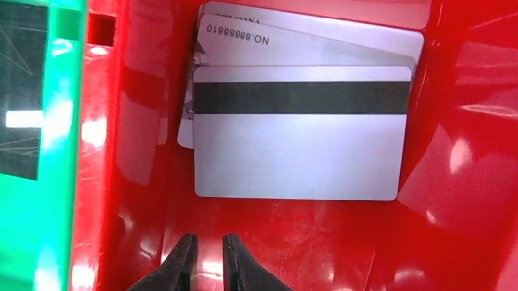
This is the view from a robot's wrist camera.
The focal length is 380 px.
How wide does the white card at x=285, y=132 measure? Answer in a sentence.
The real-world width of the white card at x=285, y=132 is close to 54 mm.
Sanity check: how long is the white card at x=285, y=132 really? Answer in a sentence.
At full length, the white card at x=285, y=132 measures close to 85 mm.
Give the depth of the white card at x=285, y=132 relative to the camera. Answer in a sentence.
From the lens, the white card at x=285, y=132 is about 158 mm away.
